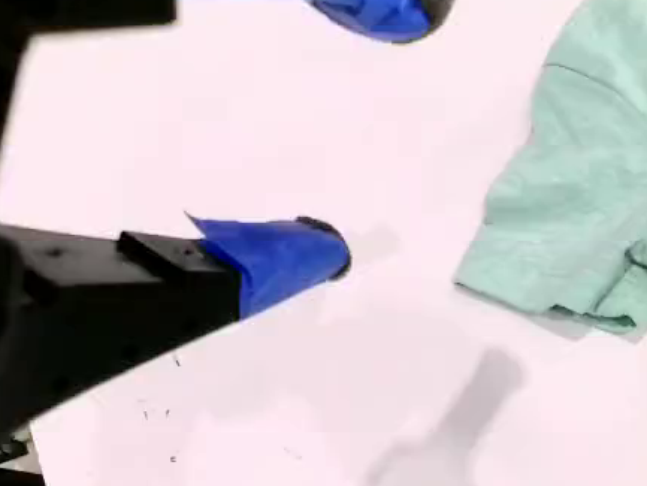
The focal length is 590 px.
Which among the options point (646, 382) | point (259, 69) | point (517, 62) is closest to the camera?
point (646, 382)

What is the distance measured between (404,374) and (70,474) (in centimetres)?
18.7

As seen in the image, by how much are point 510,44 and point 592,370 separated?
0.106 metres

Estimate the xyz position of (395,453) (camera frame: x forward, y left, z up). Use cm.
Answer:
(17.4, -2.2, -6.4)

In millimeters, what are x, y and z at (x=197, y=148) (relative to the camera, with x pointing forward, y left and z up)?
(290, 59, 44)

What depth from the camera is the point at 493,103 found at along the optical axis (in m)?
0.186

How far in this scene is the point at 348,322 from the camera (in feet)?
0.658

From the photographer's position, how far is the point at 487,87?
0.189 m

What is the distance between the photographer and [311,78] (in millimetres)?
251

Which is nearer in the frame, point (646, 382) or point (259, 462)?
point (646, 382)

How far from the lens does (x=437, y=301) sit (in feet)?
0.589

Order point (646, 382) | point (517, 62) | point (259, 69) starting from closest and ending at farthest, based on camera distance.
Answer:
point (646, 382) → point (517, 62) → point (259, 69)

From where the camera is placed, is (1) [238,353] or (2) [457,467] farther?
(1) [238,353]

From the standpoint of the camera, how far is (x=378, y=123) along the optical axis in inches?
8.55

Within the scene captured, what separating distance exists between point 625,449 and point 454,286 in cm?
6.6

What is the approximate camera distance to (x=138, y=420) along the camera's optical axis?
0.258 metres

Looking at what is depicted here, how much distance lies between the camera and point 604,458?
0.440 ft

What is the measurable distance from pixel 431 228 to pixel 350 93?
2.84 inches

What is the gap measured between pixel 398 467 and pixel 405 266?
2.48 inches

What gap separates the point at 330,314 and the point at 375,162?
5.7cm

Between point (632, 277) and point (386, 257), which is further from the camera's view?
point (386, 257)

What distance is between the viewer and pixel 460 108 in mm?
194

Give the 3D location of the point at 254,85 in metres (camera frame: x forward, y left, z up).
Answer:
(0.275, 0.030, 0.070)
